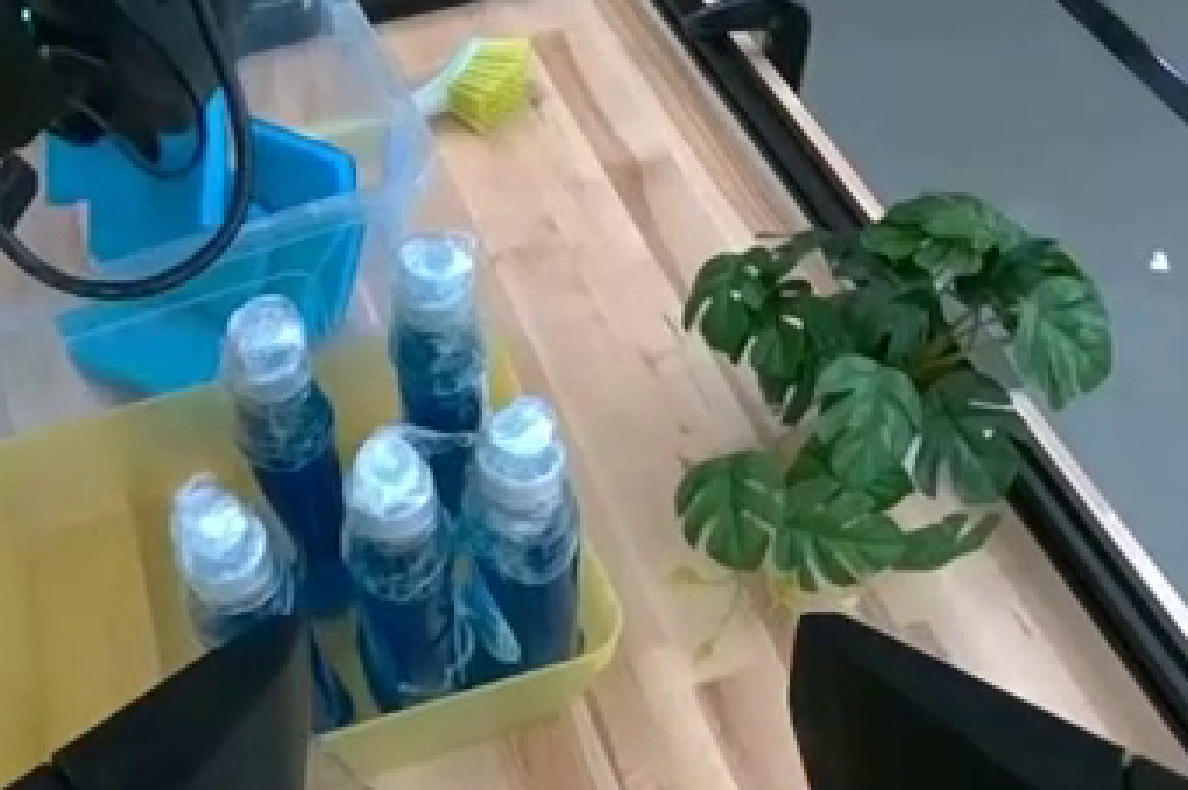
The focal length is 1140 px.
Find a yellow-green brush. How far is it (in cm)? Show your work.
Position in the image: (483, 89)
Edges: (455, 114), (526, 42)
Size in pixels = sqrt((526 - 455)^2 + (114 - 42)^2) = 101 px
True size ≈ 6.6 cm
Depth = focal length * true size / size in pixels = 1140 * 6.6 / 101 = 74.5 cm
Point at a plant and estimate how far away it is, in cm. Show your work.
Position in the image: (955, 284)
Edges: (840, 234), (935, 567)
Size in pixels = sqrt((935 - 840)^2 + (567 - 234)^2) = 346 px
True size ≈ 15.0 cm
Depth = focal length * true size / size in pixels = 1140 * 15.0 / 346 = 49.4 cm
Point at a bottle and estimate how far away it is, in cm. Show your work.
Position in the image: (281, 407)
Edges: (251, 466), (332, 448)
Size in pixels = sqrt((332 - 251)^2 + (466 - 448)^2) = 83 px
True size ≈ 3.2 cm
Depth = focal length * true size / size in pixels = 1140 * 3.2 / 83 = 44.0 cm
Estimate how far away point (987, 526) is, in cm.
47.4
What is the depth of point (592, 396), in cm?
59.0
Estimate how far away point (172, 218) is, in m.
0.57
